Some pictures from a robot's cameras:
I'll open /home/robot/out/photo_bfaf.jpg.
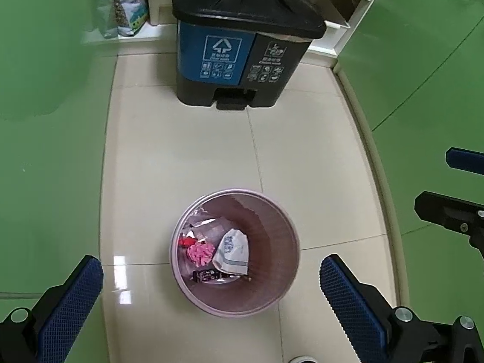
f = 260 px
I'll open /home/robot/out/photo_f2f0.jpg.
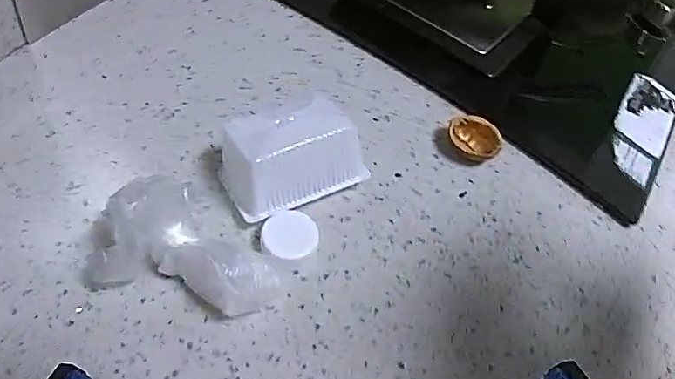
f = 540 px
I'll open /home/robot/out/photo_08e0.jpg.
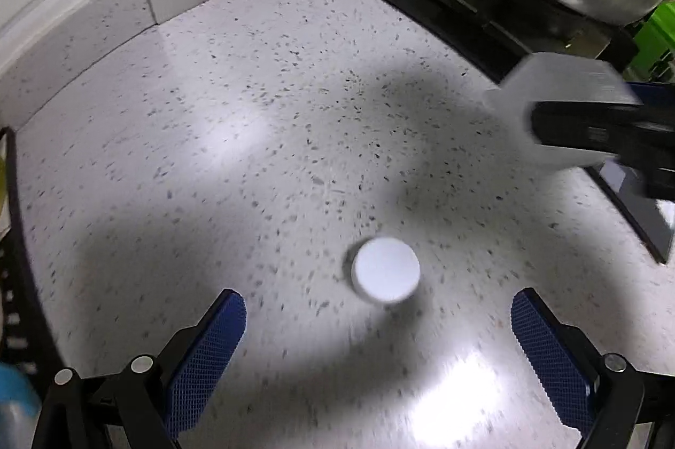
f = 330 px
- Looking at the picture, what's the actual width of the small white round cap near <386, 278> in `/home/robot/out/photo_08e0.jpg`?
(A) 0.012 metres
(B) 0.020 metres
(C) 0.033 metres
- (C) 0.033 metres
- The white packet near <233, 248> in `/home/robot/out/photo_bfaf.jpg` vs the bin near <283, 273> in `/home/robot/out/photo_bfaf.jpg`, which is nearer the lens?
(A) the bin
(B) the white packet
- (A) the bin
